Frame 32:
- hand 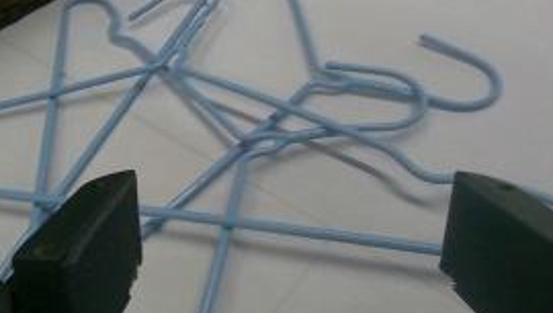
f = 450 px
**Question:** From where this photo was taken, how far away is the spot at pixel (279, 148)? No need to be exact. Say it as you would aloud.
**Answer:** twenty-two centimetres

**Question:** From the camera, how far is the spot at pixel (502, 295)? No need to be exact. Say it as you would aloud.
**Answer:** eight centimetres

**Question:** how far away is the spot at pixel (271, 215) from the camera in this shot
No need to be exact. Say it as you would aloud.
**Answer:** twenty centimetres

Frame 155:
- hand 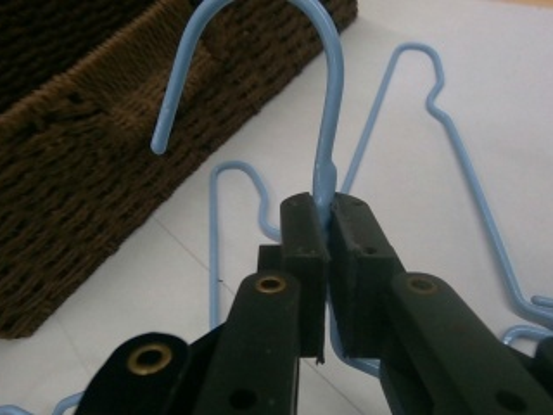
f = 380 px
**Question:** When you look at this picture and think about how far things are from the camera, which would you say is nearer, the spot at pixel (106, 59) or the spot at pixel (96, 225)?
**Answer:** the spot at pixel (106, 59)

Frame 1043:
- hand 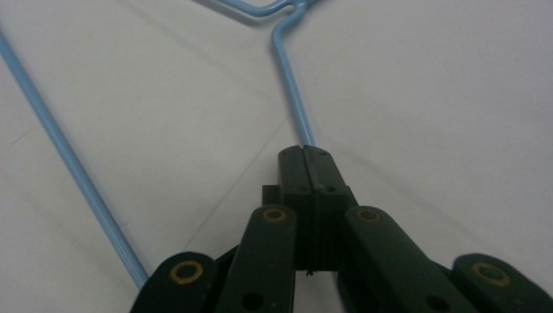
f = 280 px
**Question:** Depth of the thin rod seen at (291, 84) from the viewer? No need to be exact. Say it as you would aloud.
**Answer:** twelve centimetres

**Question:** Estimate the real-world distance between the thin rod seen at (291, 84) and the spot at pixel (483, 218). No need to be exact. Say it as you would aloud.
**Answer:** nine centimetres

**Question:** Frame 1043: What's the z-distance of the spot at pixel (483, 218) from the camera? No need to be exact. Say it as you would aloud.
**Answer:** eleven centimetres

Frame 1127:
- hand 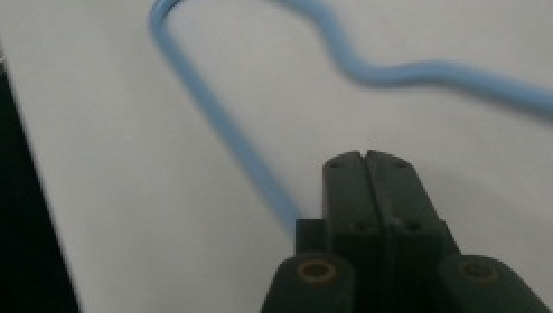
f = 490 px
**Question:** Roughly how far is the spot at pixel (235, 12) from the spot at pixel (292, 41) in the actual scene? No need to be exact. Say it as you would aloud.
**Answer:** two centimetres

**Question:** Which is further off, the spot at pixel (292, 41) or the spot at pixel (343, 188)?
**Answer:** the spot at pixel (292, 41)

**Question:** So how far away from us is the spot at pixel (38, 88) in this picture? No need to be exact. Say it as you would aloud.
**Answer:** seventeen centimetres

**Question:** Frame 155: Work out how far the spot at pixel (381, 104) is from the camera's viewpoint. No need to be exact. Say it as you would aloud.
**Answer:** twenty-seven centimetres

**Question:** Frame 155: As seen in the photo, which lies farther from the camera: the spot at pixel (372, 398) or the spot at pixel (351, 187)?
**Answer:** the spot at pixel (351, 187)

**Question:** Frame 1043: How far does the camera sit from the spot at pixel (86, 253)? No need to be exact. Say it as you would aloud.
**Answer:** eleven centimetres

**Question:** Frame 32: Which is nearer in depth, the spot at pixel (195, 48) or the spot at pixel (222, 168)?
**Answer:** the spot at pixel (222, 168)

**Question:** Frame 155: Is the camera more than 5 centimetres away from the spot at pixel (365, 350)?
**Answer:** yep

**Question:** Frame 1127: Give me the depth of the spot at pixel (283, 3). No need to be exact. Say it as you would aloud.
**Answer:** fourteen centimetres

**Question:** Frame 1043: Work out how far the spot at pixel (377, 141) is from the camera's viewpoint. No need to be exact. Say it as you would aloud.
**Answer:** twelve centimetres

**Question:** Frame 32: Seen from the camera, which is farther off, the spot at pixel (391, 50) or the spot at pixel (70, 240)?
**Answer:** the spot at pixel (391, 50)

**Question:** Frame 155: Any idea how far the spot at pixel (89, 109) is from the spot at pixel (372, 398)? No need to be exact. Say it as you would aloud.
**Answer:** twenty-one centimetres

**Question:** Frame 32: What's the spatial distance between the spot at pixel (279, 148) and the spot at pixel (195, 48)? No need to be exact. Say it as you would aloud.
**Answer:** eleven centimetres

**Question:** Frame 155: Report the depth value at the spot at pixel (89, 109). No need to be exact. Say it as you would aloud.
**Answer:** twenty-one centimetres

